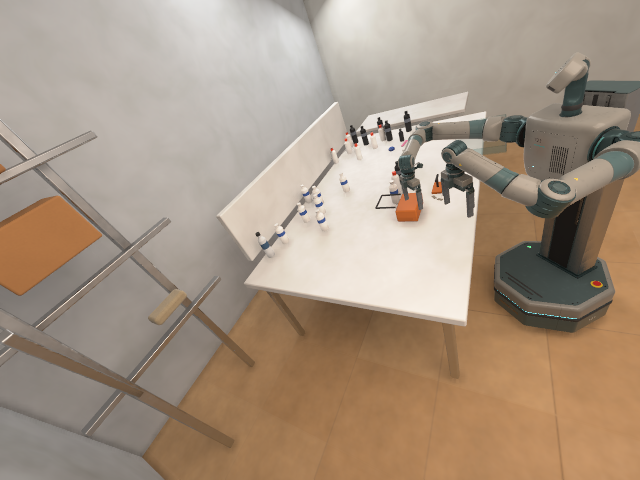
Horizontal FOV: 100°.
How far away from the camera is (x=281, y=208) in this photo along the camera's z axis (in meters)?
2.18

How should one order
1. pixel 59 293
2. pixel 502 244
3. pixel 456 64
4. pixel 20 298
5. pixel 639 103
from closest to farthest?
pixel 639 103 → pixel 20 298 → pixel 59 293 → pixel 502 244 → pixel 456 64

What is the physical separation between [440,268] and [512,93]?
3131 mm

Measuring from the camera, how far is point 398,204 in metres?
1.72

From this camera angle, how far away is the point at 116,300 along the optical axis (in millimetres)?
1814

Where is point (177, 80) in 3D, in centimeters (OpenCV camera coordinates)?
(-112.7, -126.2, 211.8)

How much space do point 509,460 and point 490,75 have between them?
3703 mm

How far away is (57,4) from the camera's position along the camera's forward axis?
1534mm

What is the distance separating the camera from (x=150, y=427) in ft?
6.62

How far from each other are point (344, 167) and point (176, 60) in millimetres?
1633

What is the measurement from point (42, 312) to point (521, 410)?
2.68 meters

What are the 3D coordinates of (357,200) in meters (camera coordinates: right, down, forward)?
(0.295, -0.311, 2.108)

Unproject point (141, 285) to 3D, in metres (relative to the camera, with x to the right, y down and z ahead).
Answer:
(-1.293, 0.330, 1.941)

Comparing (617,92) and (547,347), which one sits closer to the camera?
(617,92)

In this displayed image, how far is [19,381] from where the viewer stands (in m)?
1.45

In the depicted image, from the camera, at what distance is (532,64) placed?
9.667 feet

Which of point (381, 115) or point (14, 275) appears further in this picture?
point (381, 115)

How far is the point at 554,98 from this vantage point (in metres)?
3.06

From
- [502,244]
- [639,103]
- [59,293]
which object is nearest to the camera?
[639,103]

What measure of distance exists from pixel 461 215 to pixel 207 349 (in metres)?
2.32

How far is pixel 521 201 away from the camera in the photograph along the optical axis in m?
0.87

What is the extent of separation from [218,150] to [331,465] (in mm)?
2503

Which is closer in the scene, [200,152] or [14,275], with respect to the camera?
[14,275]
